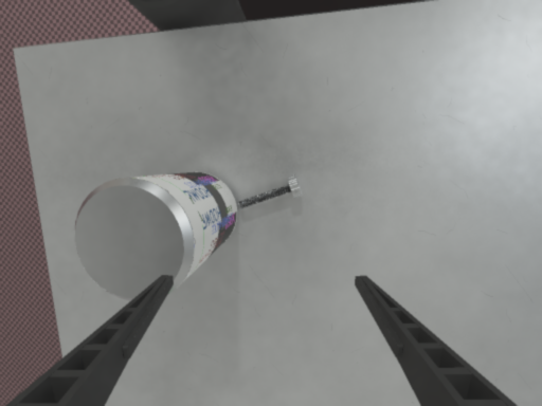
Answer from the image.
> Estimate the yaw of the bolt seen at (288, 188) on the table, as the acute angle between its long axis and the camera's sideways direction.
about 19°
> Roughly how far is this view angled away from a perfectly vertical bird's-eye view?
about 11°
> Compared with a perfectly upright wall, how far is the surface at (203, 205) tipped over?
about 0°
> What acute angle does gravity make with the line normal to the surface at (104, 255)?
about 0°
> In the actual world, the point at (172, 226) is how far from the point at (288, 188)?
about 4.5 inches
